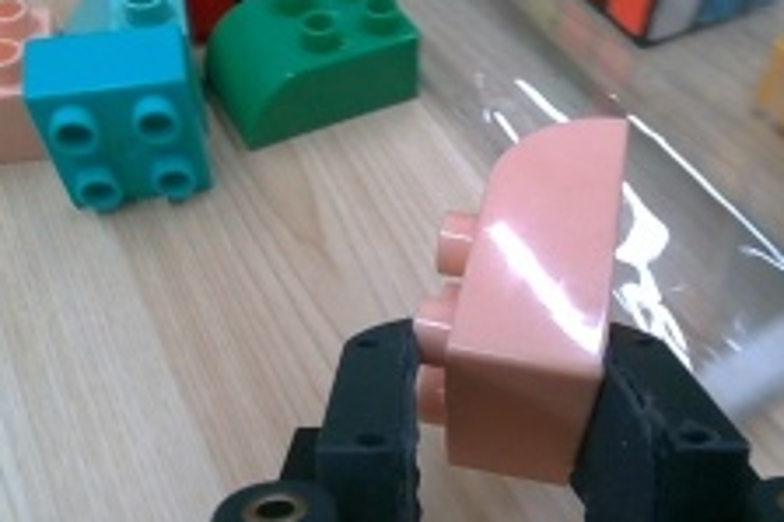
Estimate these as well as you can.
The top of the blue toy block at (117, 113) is 3.2 cm above the table.
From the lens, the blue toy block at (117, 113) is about 15.4 cm away.
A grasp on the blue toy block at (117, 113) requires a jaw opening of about 3.1 cm.
